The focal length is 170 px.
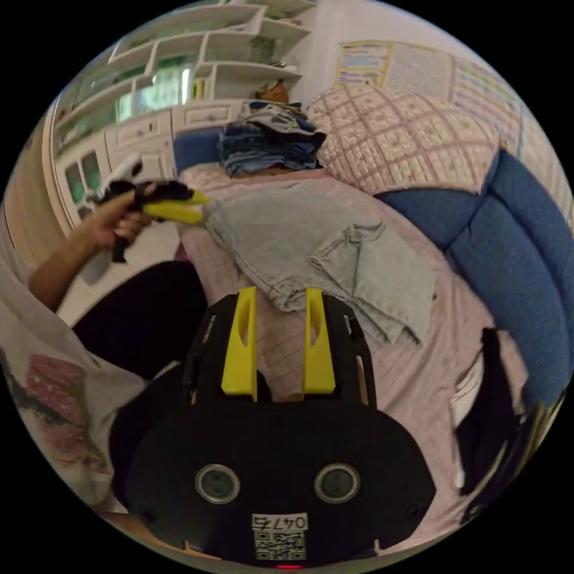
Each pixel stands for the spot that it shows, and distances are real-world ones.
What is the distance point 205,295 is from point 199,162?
173.2 centimetres

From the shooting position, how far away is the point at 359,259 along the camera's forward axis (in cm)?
58.5

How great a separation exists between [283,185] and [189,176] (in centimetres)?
93.8

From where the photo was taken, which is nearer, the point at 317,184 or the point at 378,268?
the point at 378,268

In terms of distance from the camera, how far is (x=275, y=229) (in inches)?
24.98

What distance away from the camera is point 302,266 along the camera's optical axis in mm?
527

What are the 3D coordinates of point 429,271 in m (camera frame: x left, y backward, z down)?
(-0.639, -0.623, -0.107)

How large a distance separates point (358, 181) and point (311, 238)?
92.5 centimetres

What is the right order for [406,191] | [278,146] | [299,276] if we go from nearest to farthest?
1. [299,276]
2. [406,191]
3. [278,146]

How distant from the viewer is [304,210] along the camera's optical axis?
76.5 centimetres

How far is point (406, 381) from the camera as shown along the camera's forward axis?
1.115ft

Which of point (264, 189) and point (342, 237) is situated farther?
point (264, 189)

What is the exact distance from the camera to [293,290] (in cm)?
45.4

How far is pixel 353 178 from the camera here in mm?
1107

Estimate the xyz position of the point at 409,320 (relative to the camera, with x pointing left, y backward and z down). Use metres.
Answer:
(-0.371, -0.450, 0.081)

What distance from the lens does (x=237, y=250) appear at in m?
0.54

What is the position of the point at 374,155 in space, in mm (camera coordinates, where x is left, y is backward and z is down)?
(-604, -881, -996)

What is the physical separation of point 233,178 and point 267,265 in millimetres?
1066

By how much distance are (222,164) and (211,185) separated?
579 mm

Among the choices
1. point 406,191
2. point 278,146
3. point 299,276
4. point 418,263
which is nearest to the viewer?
point 299,276

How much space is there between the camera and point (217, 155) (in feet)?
4.22

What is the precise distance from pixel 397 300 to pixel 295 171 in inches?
51.09

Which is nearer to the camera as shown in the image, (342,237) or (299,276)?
(299,276)
